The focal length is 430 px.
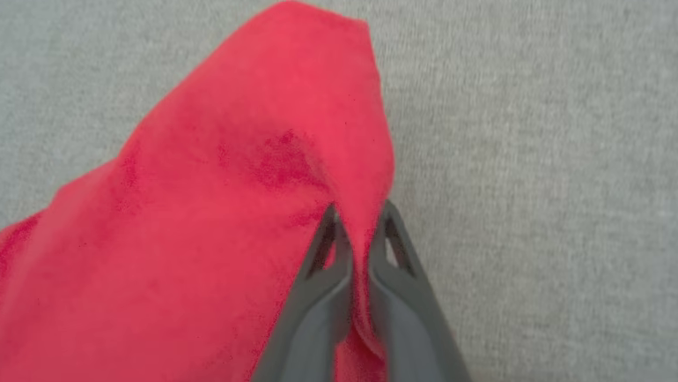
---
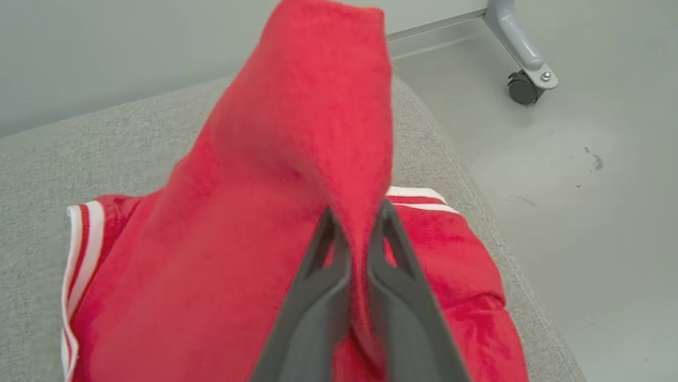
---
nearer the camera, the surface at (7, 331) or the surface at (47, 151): The surface at (7, 331).
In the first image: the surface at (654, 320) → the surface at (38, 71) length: 29.1 cm.
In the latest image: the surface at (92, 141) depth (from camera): 31.0 cm.
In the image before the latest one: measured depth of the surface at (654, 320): 13.6 cm.
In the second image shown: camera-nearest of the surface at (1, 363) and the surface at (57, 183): The surface at (1, 363).
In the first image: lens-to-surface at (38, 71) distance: 22.4 cm.
